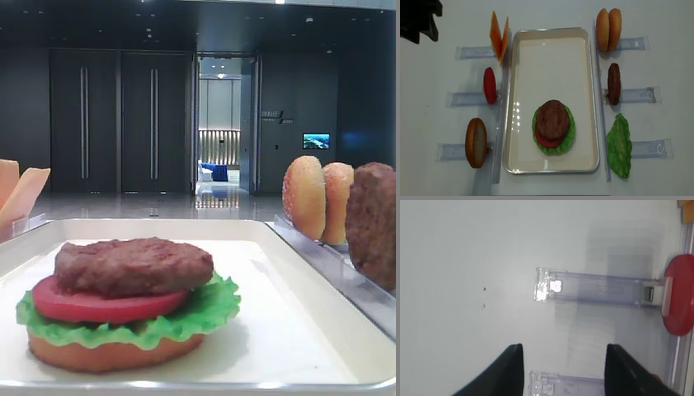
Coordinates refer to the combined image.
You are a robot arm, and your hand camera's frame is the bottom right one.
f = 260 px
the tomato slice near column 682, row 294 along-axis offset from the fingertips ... 13 centimeters
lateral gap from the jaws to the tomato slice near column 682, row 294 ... right: 11 centimeters
